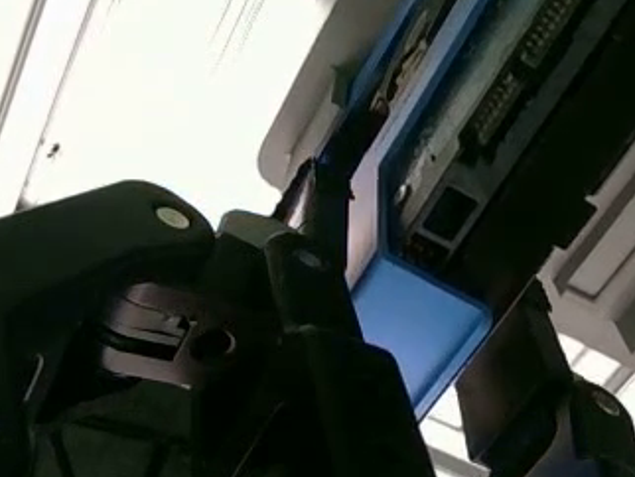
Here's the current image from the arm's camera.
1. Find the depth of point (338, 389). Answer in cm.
8.3 centimeters
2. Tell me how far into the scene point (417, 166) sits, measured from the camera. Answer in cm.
12.9 centimeters
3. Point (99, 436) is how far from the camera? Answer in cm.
133.1 centimeters
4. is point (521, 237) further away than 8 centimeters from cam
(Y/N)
Y
